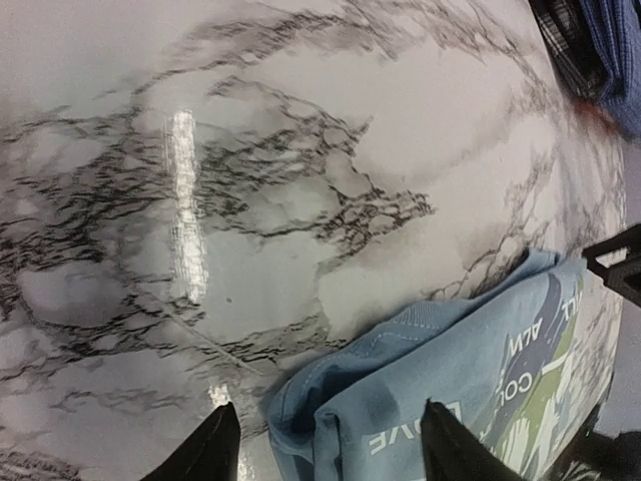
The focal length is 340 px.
Q1. 10cm: is point (x=539, y=238) farther than that from the camera?
[A] Yes
[B] No
A1. [A]

Q2. between point (x=400, y=287) and point (x=106, y=328) which is further from camera
[A] point (x=400, y=287)
[B] point (x=106, y=328)
A2. [A]

Q3. Depth to point (x=66, y=254), please.
[A] 8.9cm
[B] 27.3cm
[C] 5.1cm
[D] 15.6cm
A3. [A]

